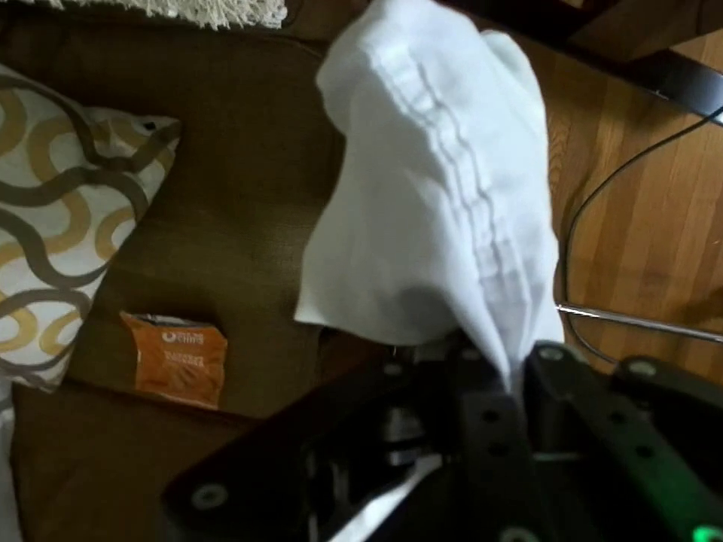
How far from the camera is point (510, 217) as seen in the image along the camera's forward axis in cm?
13.2

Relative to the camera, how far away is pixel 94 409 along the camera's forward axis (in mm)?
884

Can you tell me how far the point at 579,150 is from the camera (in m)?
1.08

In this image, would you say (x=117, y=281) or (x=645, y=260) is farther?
(x=645, y=260)

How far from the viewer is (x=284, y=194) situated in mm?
723

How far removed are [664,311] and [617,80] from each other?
0.48 metres

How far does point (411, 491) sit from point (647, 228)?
46.06 inches

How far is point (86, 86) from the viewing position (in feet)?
2.35

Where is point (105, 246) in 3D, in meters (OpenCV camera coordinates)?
(-0.314, -0.030, 0.688)

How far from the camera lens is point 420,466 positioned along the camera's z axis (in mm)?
124

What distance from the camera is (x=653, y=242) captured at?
1.11 meters

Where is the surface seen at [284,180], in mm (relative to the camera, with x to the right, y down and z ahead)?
(-99, -117, 717)

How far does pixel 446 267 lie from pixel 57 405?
94.0 centimetres

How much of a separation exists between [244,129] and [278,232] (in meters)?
0.14

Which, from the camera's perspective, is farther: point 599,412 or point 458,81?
point 458,81

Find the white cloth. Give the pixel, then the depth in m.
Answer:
(432, 189), 0.127 m

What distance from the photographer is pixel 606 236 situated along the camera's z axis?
3.674 ft

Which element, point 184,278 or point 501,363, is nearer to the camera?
point 501,363
